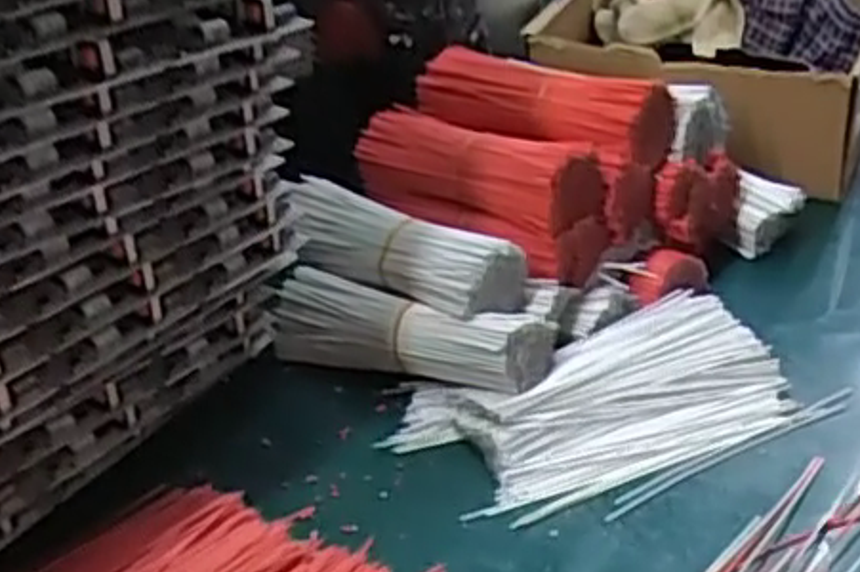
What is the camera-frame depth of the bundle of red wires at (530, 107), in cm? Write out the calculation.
Opposite edges: (417, 84), (675, 131)
Physical size parallel to the image plane ~ 14.1 cm
Size in the image = sqrt((675 - 417)**2 + (131 - 84)**2) = 262 px
Focal length ~ 1100 px
Distance from the camera = focal length * physical size / size in the image = 1100 * 14.1 / 262 = 59.2 cm
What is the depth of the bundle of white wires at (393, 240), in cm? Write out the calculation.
Opposite edges: (289, 213), (526, 294)
Physical size parallel to the image plane ~ 12.4 cm
Size in the image = sqrt((526 - 289)**2 + (294 - 213)**2) = 250 px
Distance from the camera = focal length * physical size / size in the image = 1100 * 12.4 / 250 = 54.6 cm
